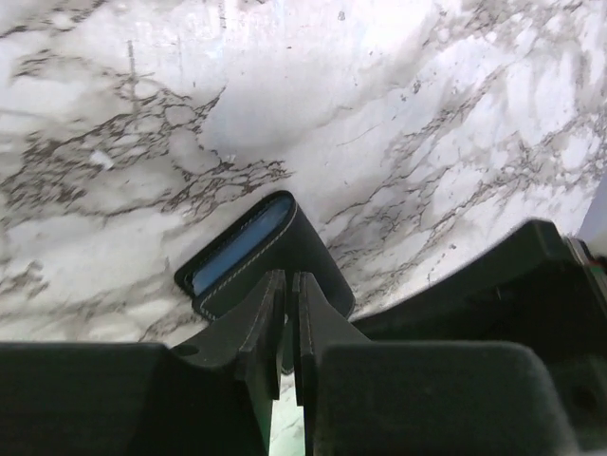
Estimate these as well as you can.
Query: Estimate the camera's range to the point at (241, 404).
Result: 7.5 cm.
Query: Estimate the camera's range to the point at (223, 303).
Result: 18.6 cm.
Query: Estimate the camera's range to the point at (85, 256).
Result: 15.5 cm.
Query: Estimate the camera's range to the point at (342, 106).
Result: 20.4 cm.
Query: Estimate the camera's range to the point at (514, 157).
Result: 35.1 cm.
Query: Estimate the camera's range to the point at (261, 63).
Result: 16.7 cm.
